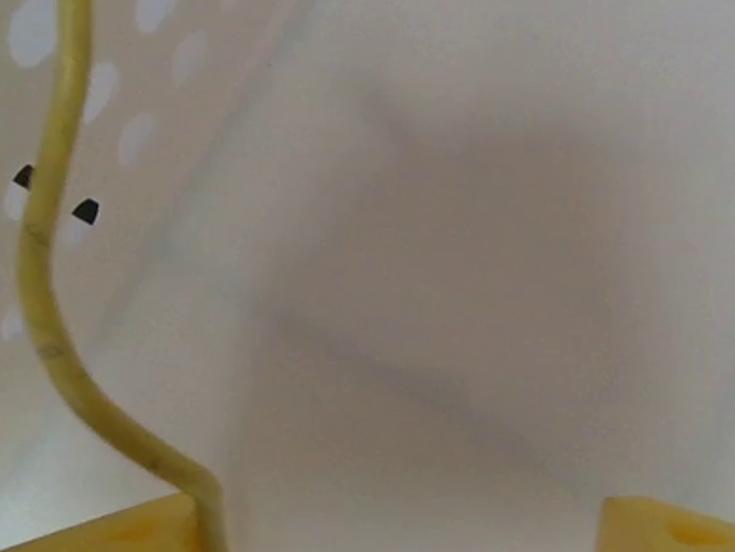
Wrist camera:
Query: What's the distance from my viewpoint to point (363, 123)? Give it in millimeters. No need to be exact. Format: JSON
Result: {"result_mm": 132}
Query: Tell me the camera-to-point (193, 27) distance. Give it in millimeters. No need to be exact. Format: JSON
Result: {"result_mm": 113}
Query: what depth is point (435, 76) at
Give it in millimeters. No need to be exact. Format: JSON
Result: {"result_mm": 134}
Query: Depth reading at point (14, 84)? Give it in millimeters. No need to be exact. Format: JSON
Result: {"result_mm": 86}
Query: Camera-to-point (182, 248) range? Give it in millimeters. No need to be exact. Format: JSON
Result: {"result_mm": 128}
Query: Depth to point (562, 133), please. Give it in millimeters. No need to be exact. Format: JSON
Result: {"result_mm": 131}
